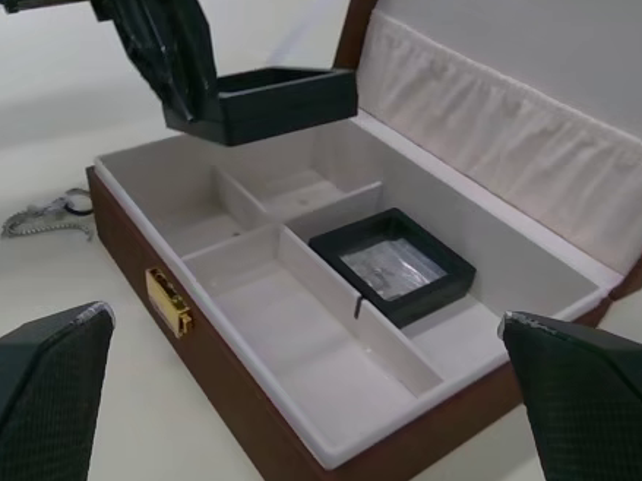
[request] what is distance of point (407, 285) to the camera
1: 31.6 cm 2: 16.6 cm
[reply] 1
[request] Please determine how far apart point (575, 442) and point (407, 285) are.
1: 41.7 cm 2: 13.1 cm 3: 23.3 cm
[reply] 3
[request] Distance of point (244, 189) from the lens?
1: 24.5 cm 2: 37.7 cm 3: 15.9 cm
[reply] 2
